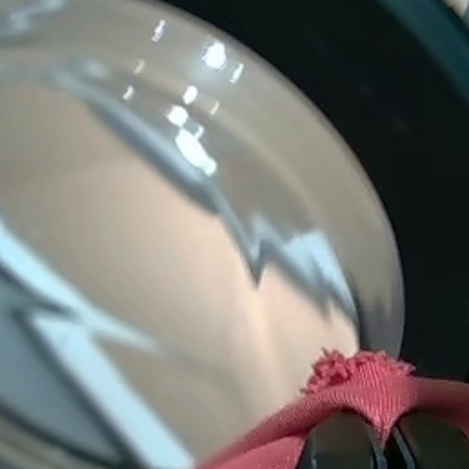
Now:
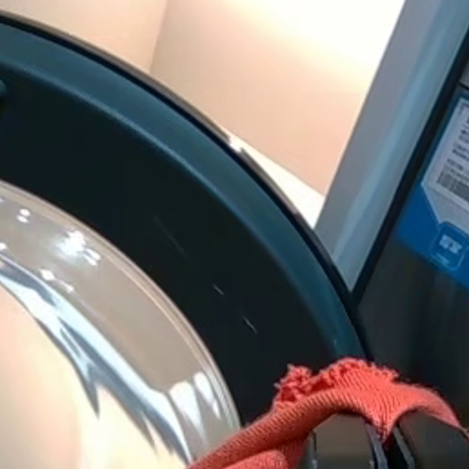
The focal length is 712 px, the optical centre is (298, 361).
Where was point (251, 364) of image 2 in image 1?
[408, 179]
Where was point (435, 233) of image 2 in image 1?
out of view
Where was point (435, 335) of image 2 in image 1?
out of view
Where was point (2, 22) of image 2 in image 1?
out of view
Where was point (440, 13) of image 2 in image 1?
out of view
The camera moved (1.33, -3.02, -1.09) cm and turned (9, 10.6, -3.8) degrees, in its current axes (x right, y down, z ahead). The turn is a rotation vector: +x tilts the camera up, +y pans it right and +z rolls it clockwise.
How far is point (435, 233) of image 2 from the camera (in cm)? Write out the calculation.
In image 1: out of view, so can't triangulate
Depth ~ 33.3 cm
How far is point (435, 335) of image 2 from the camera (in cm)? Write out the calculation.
In image 1: out of view, so can't triangulate
Depth ~ 34.6 cm
